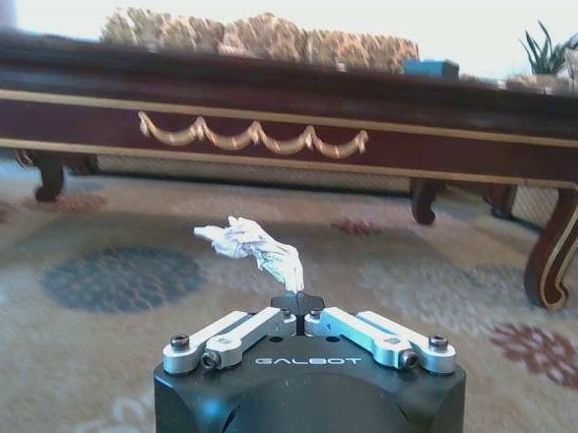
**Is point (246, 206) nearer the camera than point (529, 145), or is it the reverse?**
Point (529, 145)

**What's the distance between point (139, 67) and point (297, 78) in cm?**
29.4 centimetres

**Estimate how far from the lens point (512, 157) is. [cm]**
84.7 centimetres

